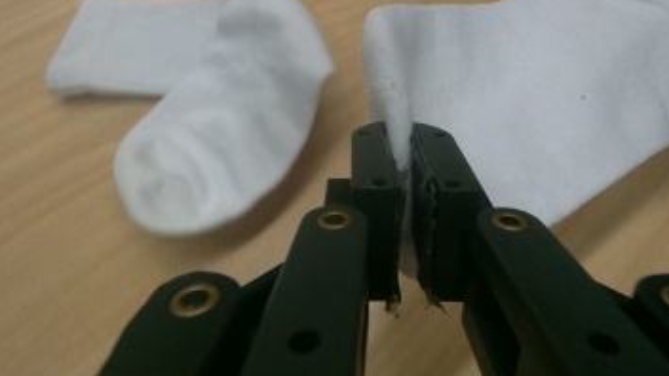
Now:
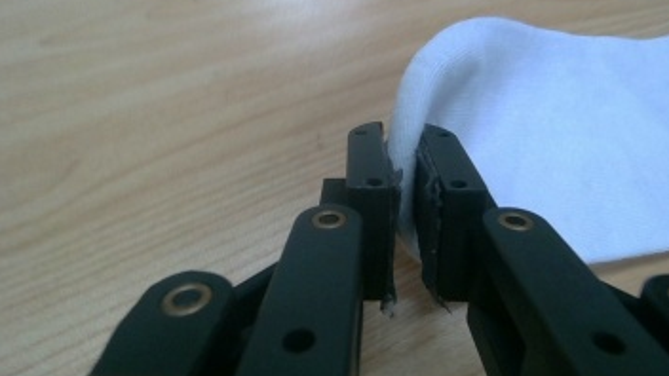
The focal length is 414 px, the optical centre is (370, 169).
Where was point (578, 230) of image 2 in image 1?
hidden
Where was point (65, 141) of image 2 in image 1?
out of view
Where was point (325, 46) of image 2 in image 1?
[0, 179]
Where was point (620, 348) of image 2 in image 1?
on the gripper
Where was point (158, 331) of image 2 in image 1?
on the gripper
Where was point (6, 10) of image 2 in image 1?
out of view
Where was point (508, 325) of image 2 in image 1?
on the gripper
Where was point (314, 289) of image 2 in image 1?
on the gripper
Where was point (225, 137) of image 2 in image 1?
out of view
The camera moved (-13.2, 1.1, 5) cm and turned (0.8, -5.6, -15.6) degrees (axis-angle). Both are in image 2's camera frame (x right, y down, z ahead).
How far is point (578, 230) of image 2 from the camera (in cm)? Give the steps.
In image 1: hidden, so can't triangulate
Depth ~ 10.9 cm
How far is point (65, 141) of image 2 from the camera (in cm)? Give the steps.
In image 1: out of view, so can't triangulate
Depth ~ 13.4 cm
